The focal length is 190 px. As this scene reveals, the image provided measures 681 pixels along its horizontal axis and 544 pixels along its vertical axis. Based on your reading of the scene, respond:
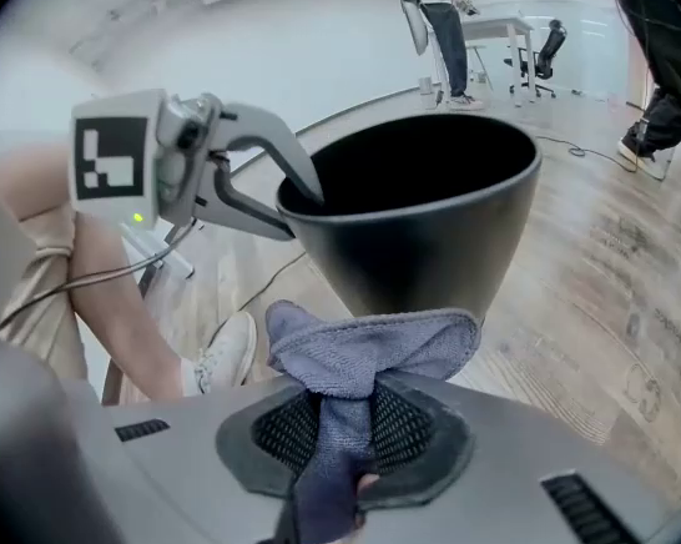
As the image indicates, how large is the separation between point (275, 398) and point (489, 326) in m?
0.31

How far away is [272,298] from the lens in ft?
1.50

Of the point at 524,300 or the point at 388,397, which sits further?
the point at 524,300

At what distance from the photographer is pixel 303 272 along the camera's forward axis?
473mm

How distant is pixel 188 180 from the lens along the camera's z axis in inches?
4.64

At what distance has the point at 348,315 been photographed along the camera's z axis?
349 millimetres

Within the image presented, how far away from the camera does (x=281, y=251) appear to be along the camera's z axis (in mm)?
578

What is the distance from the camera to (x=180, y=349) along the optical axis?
488 mm

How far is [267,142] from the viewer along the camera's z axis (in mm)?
128

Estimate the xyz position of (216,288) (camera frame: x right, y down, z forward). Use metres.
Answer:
(-0.442, 0.058, 0.608)

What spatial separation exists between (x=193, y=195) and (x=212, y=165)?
28 millimetres

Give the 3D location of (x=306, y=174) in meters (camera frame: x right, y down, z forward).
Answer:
(-0.030, -0.083, 0.150)

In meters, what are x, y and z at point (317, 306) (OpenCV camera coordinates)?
(-0.049, 0.072, 0.391)

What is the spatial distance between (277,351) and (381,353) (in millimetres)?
53

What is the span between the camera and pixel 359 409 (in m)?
0.08

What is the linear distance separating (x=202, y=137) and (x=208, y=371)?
33.5 centimetres

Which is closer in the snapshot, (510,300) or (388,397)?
(388,397)

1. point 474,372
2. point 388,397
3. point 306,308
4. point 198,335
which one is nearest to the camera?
point 388,397

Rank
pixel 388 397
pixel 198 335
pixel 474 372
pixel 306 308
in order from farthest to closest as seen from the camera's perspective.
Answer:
1. pixel 198 335
2. pixel 306 308
3. pixel 474 372
4. pixel 388 397

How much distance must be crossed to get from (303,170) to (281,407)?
163 mm

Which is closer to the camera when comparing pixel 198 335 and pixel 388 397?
pixel 388 397

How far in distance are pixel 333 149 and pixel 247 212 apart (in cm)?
12.4

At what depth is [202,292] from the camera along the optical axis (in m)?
0.64
